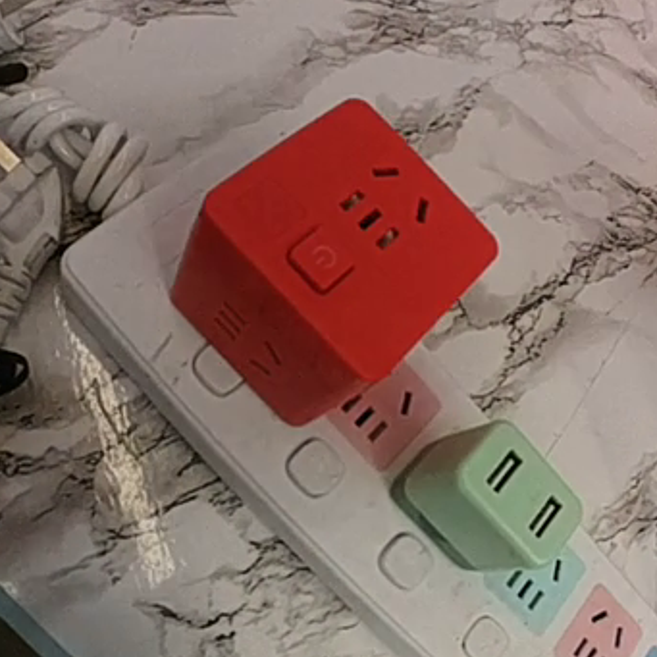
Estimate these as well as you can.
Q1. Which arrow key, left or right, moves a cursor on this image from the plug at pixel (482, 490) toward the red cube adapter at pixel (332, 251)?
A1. Left

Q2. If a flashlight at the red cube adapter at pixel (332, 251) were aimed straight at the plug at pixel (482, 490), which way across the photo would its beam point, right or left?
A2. Right

